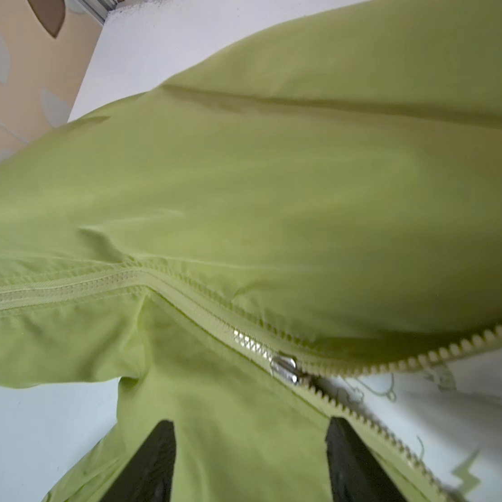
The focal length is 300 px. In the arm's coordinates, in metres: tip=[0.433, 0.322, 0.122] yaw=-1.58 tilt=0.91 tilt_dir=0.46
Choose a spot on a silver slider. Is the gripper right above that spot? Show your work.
Silver slider: pixel (284, 368)
Where the gripper would land: (317, 412)
Gap right in the image ≈ -0.014 m
Gap up in the image ≈ 0.020 m
Image right, in the arm's axes = (cos(yaw), sin(yaw)) = (cos(-1.58), sin(-1.58)) = (-0.009, -1.000)
Image up, in the arm's axes = (-sin(yaw), cos(yaw)) = (1.000, -0.009)
Move = gap right × image right + gap up × image up = -0.014 × (-0.009, -1.000) + 0.020 × (1.000, -0.009) = (0.020, 0.014) m
Goal = tip + move = (0.433, 0.322) + (0.020, 0.014) = (0.453, 0.336) m
Distance to move = √(0.020² + 0.014²) = 0.024 m
Lined up (within 0.02 m)? 0.024 ≥ 0.02, so no
